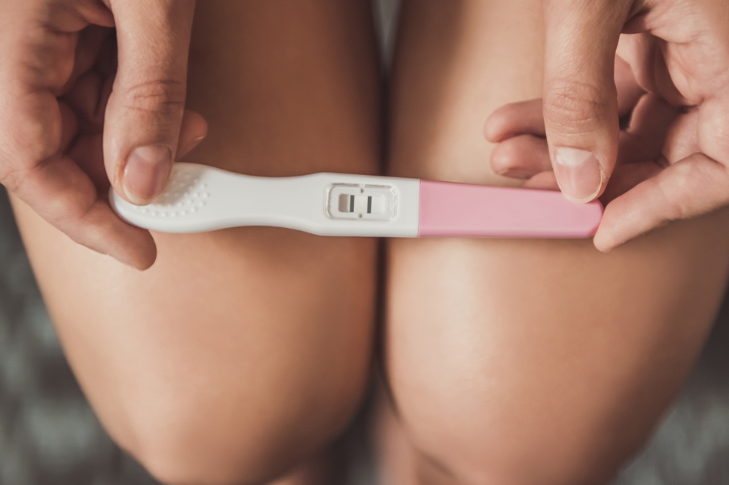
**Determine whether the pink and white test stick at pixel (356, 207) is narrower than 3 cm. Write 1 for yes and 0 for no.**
1

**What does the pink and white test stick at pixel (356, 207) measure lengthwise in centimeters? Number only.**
13.8

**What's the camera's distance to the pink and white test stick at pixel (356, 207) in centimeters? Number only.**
24.0

